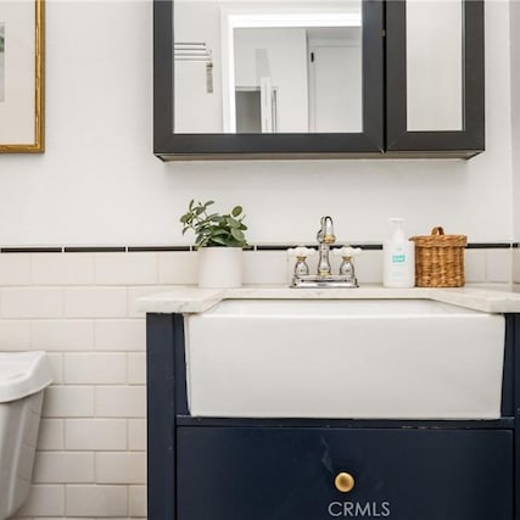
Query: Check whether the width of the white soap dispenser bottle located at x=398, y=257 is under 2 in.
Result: no
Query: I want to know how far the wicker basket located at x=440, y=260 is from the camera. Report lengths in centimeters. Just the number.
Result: 205
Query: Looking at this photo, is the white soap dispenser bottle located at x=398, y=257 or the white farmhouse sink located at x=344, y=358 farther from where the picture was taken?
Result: white soap dispenser bottle
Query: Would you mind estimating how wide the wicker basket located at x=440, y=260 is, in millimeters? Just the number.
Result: 141
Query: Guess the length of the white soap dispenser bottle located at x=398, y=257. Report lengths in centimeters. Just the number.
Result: 16
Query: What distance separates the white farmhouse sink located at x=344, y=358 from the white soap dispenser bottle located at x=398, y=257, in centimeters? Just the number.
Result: 50
